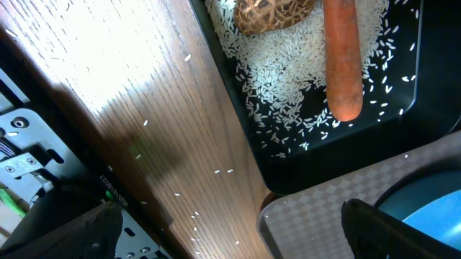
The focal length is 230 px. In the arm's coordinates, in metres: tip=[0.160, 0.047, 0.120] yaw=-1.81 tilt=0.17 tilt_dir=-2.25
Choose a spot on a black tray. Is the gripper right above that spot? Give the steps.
Black tray: pixel (359, 144)
Where the gripper would land: (208, 93)
Offset right in the picture ≈ 0.153 m
Offset up in the picture ≈ -0.057 m
Picture right, in the arm's axes = (cos(yaw), sin(yaw)) = (cos(-1.81), sin(-1.81)) = (-0.237, -0.972)
Picture up, in the arm's axes = (-sin(yaw), cos(yaw)) = (0.972, -0.237)
Move = offset right × picture right + offset up × picture up = 0.153 × (-0.237, -0.972) + (-0.057) × (0.972, -0.237) = (-0.092, -0.135) m
New position = tip + move = (0.160, 0.047) + (-0.092, -0.135) = (0.068, -0.088) m
Distance to move = √((-0.092)² + (-0.135)²) = 0.163 m
Lined up (within 0.02 m)? 0.163 ≥ 0.02, so no
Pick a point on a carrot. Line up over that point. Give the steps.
Carrot: pixel (344, 96)
Where the gripper would land: (208, 93)
Offset right in the picture ≈ 0.110 m
Offset up in the picture ≈ 0.005 m
Picture right, in the arm's axes = (cos(yaw), sin(yaw)) = (cos(-1.81), sin(-1.81)) = (-0.237, -0.972)
Picture up, in the arm's axes = (-sin(yaw), cos(yaw)) = (0.972, -0.237)
Move = offset right × picture right + offset up × picture up = 0.110 × (-0.237, -0.972) + 0.005 × (0.972, -0.237) = (-0.021, -0.108) m
New position = tip + move = (0.160, 0.047) + (-0.021, -0.108) = (0.139, -0.061) m
Distance to move = √((-0.021)² + (-0.108)²) = 0.110 m
Lined up before moving (within 0.02 m)? 0.110 ≥ 0.02, so no
